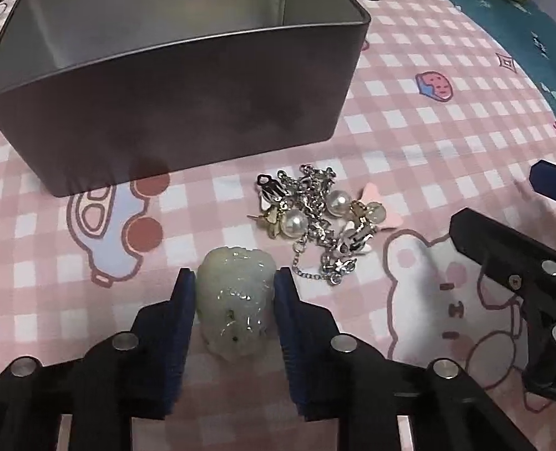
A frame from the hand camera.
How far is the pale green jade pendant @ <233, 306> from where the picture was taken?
Maybe 11.9cm.
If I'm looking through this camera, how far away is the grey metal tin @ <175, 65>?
It's about 9.6cm away.
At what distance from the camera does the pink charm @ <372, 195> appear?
That's 15.5cm.
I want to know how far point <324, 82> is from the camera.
Somewhere near 12.6cm.
